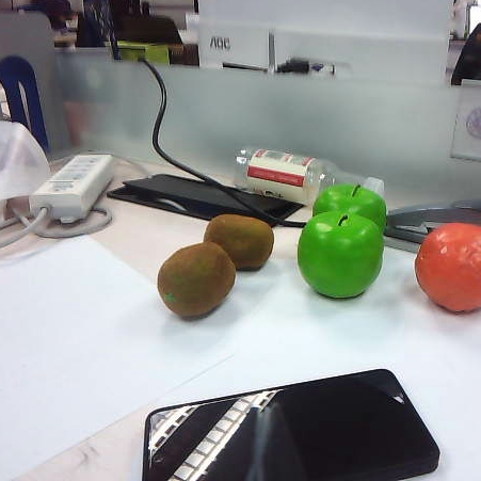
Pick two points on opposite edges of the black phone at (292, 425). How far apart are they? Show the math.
Physical size ~ 17.3 cm
Endpoints: (145, 425), (425, 425)
Size in the image = 425 - 145 = 280 px
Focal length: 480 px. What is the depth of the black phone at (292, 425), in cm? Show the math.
Depth = focal length * physical size / size in the image = 480 * 17.3 / 280 = 29.7 cm
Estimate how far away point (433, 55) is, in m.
0.681
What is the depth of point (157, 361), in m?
0.371
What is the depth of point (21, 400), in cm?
33.3
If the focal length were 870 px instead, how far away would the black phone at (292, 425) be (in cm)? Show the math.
Depth = focal length * physical size / size in the image = 870 * 17.3 / 280 = 53.8 cm
